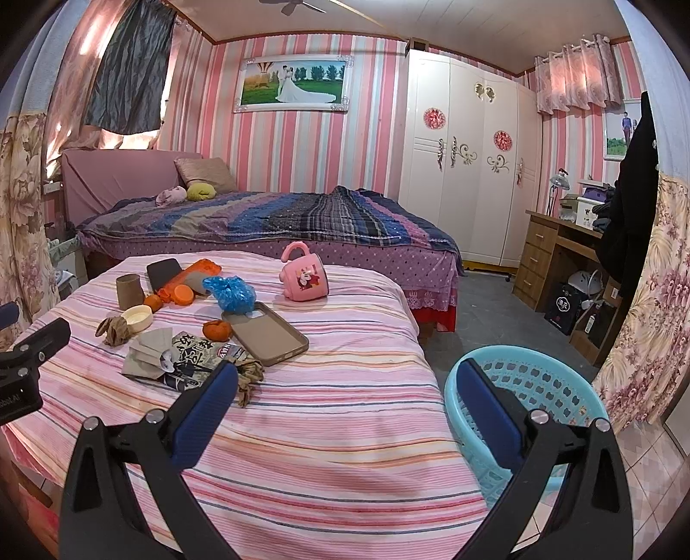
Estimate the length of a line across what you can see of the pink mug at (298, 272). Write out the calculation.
Actual size ~ 7.8 cm
Endpoints: (279, 278), (322, 265)
Size in pixels = sqrt((322 - 279)**2 + (278 - 265)**2) = 45 px
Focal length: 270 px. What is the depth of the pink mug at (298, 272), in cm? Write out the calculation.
Depth = focal length * actual size / size in pixels = 270 * 7.8 / 45 = 46.8 cm
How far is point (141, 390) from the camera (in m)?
0.214
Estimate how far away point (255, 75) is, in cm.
227.4
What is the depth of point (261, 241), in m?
1.007
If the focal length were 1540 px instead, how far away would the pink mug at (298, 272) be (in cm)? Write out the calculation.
Depth = focal length * actual size / size in pixels = 1540 * 7.8 / 45 = 266.9 cm
